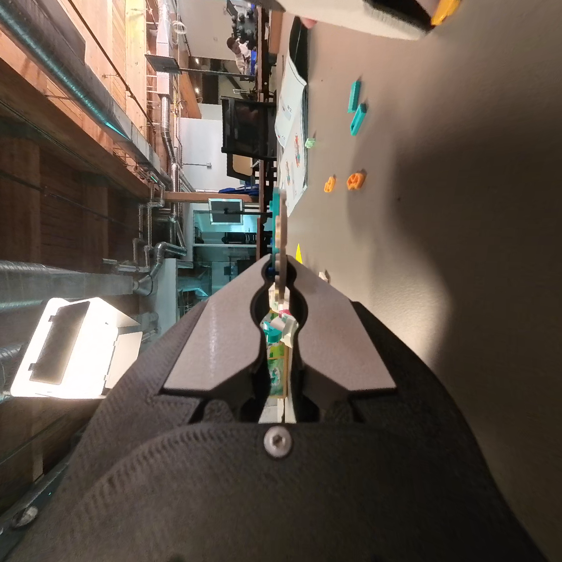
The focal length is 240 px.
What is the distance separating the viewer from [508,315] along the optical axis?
63 millimetres

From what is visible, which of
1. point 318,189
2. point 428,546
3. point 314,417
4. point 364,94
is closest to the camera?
point 428,546

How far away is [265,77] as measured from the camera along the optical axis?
2492 millimetres

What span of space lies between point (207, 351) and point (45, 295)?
3.310m

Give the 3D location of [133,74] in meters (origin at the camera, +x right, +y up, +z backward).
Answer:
(-3.069, 4.278, -4.891)

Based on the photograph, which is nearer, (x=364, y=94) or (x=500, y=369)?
(x=500, y=369)

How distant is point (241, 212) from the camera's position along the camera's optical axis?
2.205 m

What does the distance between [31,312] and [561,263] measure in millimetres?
3862

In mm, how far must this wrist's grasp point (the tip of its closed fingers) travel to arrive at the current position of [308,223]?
159

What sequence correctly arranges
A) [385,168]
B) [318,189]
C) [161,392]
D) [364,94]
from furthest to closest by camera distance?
[318,189] → [364,94] → [385,168] → [161,392]

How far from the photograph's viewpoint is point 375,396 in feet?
0.207

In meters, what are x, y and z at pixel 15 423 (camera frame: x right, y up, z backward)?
(-2.841, -1.533, -2.527)

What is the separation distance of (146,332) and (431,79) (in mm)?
5266

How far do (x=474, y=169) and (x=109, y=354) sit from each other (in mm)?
915

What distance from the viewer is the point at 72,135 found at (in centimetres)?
284.5

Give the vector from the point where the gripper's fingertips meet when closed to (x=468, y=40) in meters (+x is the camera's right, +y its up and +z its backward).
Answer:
(0.059, 0.061, 0.078)

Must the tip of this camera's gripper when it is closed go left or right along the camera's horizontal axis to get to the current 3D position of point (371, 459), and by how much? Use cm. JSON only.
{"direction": "right", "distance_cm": 1.8}

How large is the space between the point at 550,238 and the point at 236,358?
0.084 m

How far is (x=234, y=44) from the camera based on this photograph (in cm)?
324.3

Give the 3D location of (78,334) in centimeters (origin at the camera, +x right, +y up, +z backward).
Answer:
(-43.7, -11.6, -51.0)

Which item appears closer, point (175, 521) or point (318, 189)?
point (175, 521)

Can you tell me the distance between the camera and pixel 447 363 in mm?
83

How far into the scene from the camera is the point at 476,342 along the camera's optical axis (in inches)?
2.84

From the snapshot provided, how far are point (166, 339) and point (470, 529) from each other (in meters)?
0.083

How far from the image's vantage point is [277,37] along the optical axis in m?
0.633

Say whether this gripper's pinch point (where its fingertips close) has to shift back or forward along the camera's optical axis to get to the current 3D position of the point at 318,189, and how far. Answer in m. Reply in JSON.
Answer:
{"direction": "forward", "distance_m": 0.101}

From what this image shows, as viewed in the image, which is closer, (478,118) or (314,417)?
(478,118)
